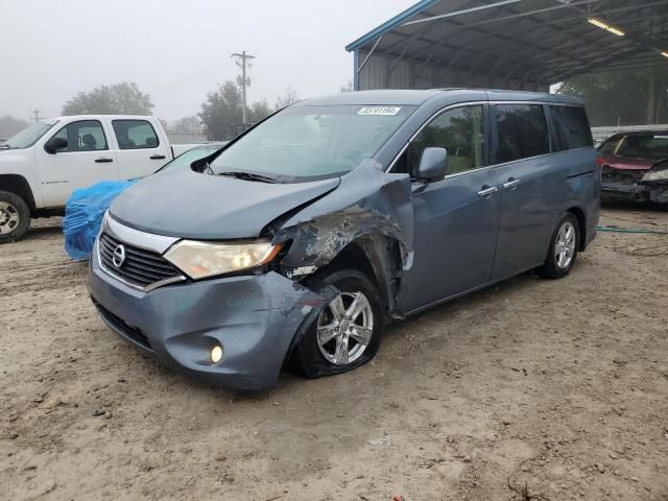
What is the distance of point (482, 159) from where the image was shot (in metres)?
4.39

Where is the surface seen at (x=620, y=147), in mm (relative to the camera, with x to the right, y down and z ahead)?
(5667, -2034, 10914)

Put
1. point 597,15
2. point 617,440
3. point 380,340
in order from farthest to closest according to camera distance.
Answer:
1. point 597,15
2. point 380,340
3. point 617,440

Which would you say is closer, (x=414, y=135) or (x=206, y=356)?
(x=206, y=356)

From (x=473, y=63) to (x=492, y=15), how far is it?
5.18 metres

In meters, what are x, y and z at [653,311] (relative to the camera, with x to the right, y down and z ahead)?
(2.78, 0.53, 4.80)

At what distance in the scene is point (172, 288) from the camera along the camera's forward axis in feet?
9.53

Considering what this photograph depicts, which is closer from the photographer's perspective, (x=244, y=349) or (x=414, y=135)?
(x=244, y=349)

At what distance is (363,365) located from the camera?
361cm

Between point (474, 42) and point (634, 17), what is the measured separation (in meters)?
5.00

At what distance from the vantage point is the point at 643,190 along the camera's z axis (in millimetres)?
9922

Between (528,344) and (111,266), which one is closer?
(111,266)

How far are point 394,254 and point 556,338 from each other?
5.15ft

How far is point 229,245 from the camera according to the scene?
2.89 metres

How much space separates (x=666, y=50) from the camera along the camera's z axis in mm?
22203

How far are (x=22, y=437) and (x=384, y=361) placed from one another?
2156 mm

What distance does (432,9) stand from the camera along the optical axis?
14352mm

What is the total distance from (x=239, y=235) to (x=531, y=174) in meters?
3.02

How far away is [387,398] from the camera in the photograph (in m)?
3.25

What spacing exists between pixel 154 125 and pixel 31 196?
236 centimetres

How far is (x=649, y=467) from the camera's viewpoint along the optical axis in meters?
2.64

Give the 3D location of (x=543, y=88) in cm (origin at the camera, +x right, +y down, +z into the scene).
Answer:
(1041, -808, 2745)

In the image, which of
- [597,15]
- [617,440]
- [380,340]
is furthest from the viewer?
[597,15]
